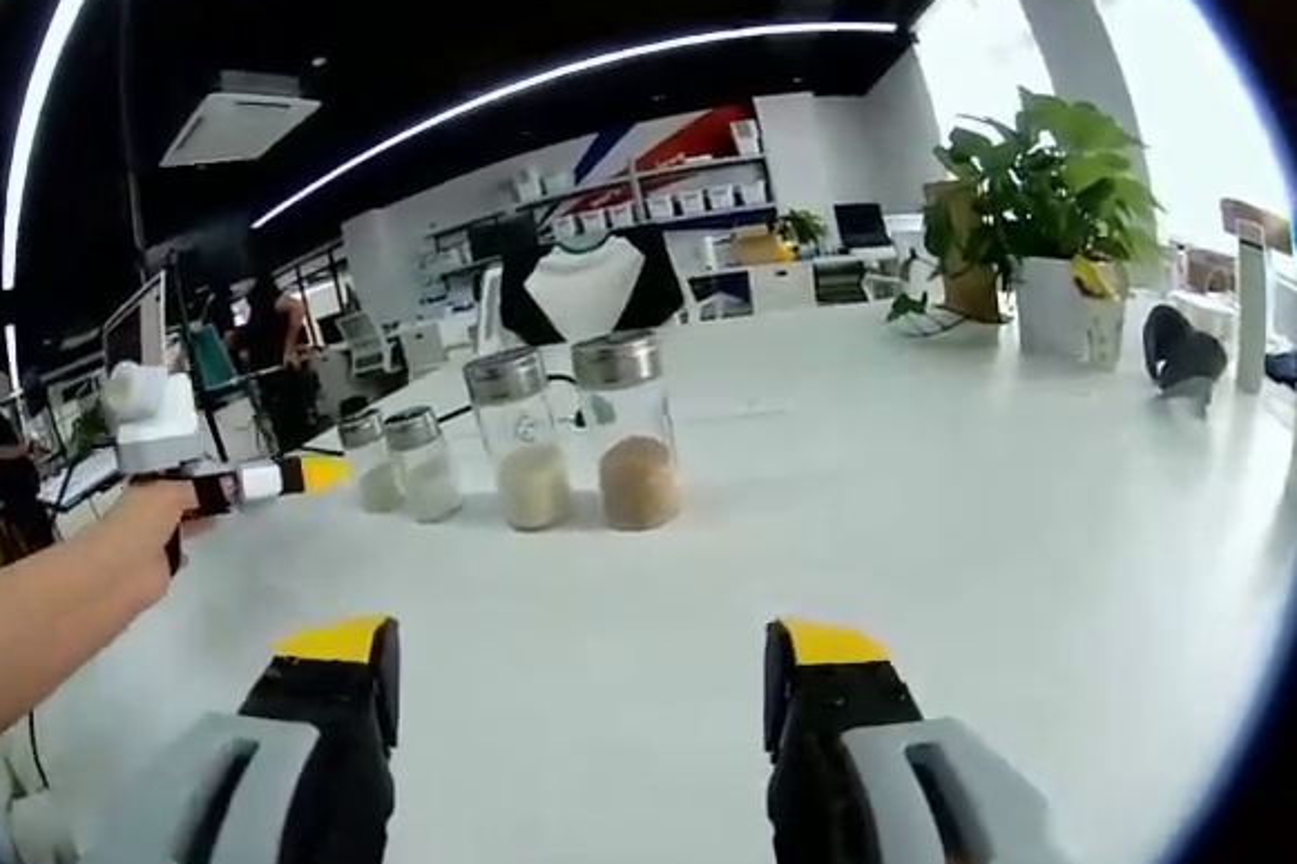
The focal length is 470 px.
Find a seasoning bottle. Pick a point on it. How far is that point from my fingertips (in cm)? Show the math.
Where the fingertips would meet: at (619, 605), depth ≈ 12.8 cm
Seasoning bottle: at (510, 380), depth ≈ 30.3 cm
Ahead = object depth - fingertip depth = 30.3 - 12.8 = 17.5 cm
Right of the fingertips ≈ -5.7 cm
Down from the fingertips ≈ -7.7 cm
Straight-line distance = sqrt(ahead^2 + right^2 + down^2) = sqrt(17.5^2 + (-5.7)^2 + (-7.7)^2) = 20.0 cm
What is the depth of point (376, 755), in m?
0.066
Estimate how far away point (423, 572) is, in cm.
30.4
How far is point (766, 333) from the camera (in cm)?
79.6
